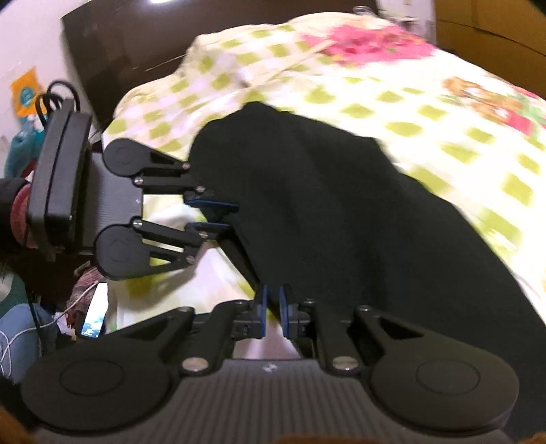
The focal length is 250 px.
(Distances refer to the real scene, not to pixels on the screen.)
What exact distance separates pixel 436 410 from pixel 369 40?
1089 mm

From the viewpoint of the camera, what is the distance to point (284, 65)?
644 millimetres

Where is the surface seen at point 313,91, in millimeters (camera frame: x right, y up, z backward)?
(103, 305, -500)

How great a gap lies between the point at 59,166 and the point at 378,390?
0.637ft

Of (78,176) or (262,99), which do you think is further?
(262,99)

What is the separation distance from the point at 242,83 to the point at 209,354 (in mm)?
686

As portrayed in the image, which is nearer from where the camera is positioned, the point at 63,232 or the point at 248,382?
the point at 248,382

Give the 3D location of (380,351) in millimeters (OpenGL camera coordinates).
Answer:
(32, -35, -61)

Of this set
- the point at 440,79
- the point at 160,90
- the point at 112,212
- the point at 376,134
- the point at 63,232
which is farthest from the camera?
the point at 160,90

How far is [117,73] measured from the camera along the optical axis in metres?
0.664

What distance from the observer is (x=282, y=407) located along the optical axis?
42 mm

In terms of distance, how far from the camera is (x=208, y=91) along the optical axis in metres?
0.659

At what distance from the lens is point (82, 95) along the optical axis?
64.3cm

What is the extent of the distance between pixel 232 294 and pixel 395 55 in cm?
100.7

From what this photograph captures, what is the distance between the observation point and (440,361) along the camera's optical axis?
49 millimetres

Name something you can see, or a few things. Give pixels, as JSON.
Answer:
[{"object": "black pants", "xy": [341, 222]}]

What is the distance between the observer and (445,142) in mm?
296

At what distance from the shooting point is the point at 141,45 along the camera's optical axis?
0.645 metres
